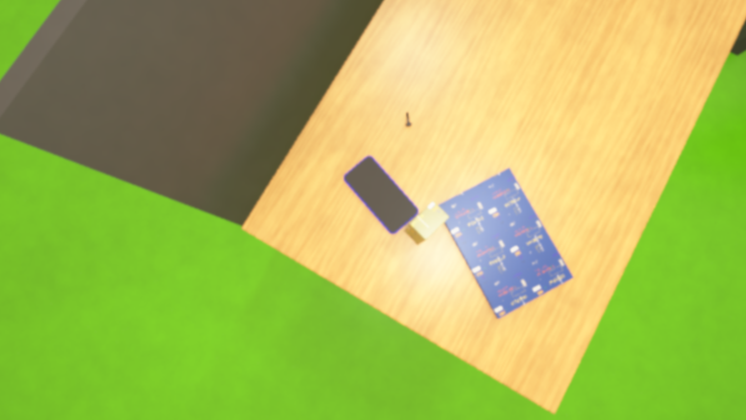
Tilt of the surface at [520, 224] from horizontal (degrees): 0 degrees
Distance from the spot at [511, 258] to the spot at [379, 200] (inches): 10.1in
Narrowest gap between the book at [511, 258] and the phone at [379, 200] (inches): 1.3in
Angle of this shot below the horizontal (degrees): 82 degrees
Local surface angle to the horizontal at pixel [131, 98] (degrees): 90 degrees
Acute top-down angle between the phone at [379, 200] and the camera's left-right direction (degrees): 49 degrees
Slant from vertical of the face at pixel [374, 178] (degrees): 90 degrees
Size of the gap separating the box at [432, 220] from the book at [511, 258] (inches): 0.5in
